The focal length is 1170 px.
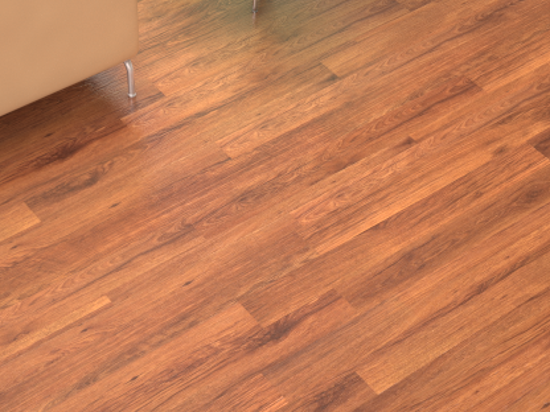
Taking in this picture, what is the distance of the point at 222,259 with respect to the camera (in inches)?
141

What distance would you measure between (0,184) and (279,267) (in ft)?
3.11

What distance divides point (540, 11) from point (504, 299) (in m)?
1.46

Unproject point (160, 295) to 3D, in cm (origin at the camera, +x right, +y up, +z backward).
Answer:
(-34, -27, -346)

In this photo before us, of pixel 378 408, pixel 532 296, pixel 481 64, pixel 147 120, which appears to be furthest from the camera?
pixel 481 64

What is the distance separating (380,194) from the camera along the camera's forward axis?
3.80 m

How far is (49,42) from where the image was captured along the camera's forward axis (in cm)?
367

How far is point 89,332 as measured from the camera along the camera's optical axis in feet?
11.0

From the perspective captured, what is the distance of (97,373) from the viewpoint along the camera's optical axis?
324 cm

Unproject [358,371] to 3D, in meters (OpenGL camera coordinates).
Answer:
(0.24, -0.47, -3.30)

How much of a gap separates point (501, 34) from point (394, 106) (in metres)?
0.59

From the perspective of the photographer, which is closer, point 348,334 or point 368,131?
point 348,334

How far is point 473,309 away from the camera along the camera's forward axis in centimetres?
348

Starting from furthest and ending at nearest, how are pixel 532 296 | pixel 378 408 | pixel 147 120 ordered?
pixel 147 120 > pixel 532 296 > pixel 378 408

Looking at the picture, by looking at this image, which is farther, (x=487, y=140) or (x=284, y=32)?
(x=284, y=32)

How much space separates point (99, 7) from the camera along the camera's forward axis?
12.2 feet

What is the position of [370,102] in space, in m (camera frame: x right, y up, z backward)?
(0.33, 0.35, -4.12)

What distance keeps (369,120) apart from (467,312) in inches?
34.2

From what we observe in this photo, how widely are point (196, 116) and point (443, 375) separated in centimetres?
130

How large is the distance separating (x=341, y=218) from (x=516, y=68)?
1014 millimetres

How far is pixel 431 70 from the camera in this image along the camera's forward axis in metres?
4.25

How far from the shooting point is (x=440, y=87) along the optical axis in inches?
165

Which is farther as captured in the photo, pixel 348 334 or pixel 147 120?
pixel 147 120
